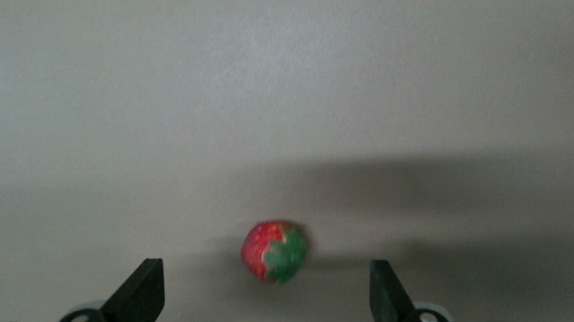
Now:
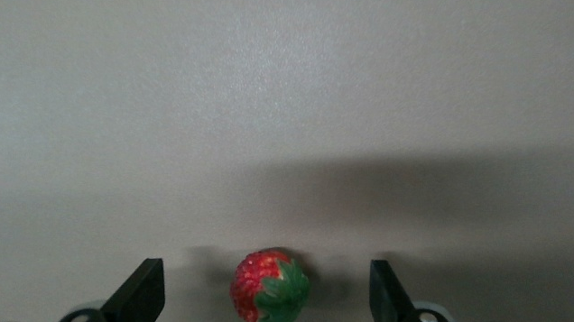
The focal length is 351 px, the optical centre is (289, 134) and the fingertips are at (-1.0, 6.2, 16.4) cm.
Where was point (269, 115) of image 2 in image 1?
[276, 110]
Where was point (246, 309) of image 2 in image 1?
[256, 264]
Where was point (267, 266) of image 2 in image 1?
[273, 232]
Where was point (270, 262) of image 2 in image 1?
[276, 230]
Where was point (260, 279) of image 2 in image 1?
[267, 242]
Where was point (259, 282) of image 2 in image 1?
[266, 246]
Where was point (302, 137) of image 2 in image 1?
[304, 129]
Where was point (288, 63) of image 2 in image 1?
[293, 68]
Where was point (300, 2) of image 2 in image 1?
[305, 18]
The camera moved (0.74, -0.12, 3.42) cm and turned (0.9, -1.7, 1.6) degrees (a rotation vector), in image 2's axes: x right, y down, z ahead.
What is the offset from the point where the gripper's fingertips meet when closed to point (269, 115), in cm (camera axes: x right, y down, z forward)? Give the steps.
Match in image 1: (276, 110)
Lens distortion: small
Corrected for the turn = (276, 110) rotated by (-0.9, 1.7, -1.6) degrees = (286, 116)
Disparity in x = 286 − 269 = 17 px
Pixels from centre = 286 − 289 = -3 px
Depth = (focal length × move right − pixels from centre × move ahead) / disparity = (351 × 0.74 − (-3) × 3.42) / 17 = (259.74 − (-10.26)) / 17 = 270 / 17 = 15.9 cm
Right of the camera = (x − centre x) × depth / focal length = (269 − 289) × 15.9 / 351 = -0.9 cm
Down from the camera = (y − centre y) × depth / focal length = (115 − 134) × 15.9 / 351 = -0.9 cm
From the fingertips = (right, down, depth) − fingertips = (-0.9, -0.9, 15.9) − (-1.0, 6.2, 16.4) = (0.1, -7.1, -0.5) cm
Would the fingertips close on that exact spot? no
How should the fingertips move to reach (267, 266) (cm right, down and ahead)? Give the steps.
Match in image 1: (273, 232)
Lens distortion: small
Corrected for the turn = (273, 232) rotated by (-0.9, 1.7, -1.6) degrees = (286, 238)
Disparity in y = 238 − 266 = -28 px
Pixels from centre = 238 − 134 = 104 px
Depth = (focal length × move down − pixels from centre × move ahead) / disparity = (351 × (-0.12) − 104 × 3.42) / (-28) = (-42.12 − 355.68) / (-28) = -397.8 / (-28) = 14.2 cm
Right of the camera = (x − centre x) × depth / focal length = (267 − 289) × 14.2 / 351 = -0.9 cm
Down from the camera = (y − centre y) × depth / focal length = (266 − 134) × 14.2 / 351 = 5.3 cm
From the fingertips = (right, down, depth) − fingertips = (-0.9, 5.3, 14.2) − (-1.0, 6.2, 16.4) = (0.1, -0.9, -2.2) cm
Would the fingertips close on that exact spot? maybe
